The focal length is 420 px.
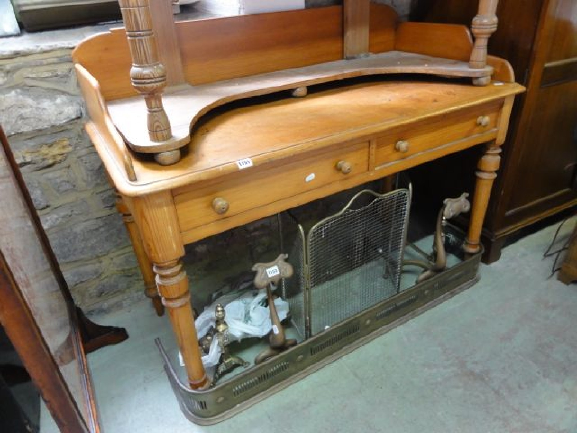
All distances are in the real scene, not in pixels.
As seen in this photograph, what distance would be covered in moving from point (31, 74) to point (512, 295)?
77.2 inches

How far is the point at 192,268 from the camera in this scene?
73.7 inches

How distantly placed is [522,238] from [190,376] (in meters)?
1.70

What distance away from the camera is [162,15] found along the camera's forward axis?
51.8 inches

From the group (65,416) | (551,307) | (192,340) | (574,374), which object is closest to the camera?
(65,416)

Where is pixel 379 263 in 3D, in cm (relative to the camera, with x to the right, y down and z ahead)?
(40, 21, 184)

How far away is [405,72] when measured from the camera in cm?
150

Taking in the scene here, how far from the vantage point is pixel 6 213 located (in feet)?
3.28

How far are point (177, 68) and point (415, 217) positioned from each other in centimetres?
147

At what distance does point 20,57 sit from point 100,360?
1.07m

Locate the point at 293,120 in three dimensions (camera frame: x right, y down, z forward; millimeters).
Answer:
(15, -284, 1233)

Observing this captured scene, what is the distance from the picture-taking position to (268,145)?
1064mm

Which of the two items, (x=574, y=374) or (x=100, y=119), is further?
(x=574, y=374)

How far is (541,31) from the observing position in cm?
147

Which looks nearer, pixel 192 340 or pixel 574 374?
pixel 192 340

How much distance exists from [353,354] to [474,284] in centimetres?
67

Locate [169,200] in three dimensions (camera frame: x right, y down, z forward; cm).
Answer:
(-27, -4, 96)

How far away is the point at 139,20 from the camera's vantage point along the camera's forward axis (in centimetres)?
83

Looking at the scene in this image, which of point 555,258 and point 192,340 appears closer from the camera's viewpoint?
point 192,340

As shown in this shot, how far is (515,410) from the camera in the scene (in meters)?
1.31

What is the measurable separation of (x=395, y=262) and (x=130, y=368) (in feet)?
3.58

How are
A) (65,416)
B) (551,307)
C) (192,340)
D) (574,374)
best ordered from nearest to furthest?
(65,416), (192,340), (574,374), (551,307)

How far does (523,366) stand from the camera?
1.45 meters
